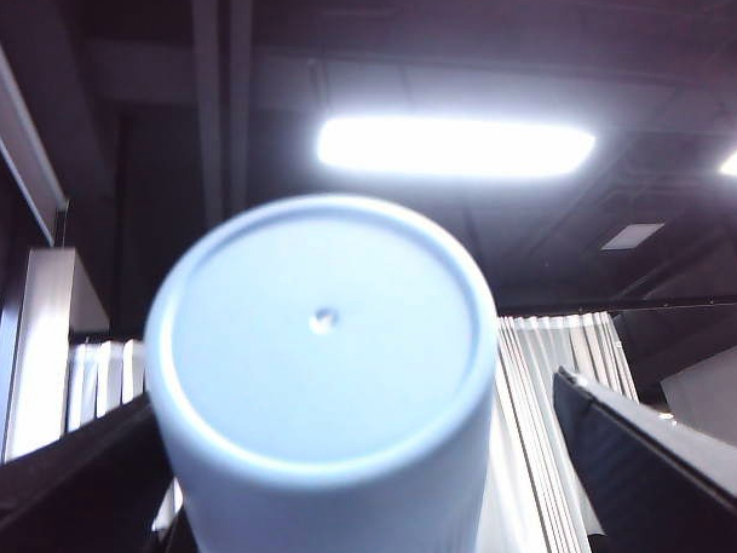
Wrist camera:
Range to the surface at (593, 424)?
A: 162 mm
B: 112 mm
B
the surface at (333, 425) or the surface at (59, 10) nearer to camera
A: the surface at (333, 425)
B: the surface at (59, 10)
A
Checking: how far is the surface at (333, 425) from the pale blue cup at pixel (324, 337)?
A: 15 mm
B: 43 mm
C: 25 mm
A
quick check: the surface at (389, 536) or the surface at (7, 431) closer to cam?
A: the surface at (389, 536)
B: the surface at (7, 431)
A
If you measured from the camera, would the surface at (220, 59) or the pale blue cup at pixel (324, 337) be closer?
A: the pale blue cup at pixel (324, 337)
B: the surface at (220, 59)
A
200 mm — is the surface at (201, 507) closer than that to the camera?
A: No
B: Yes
B
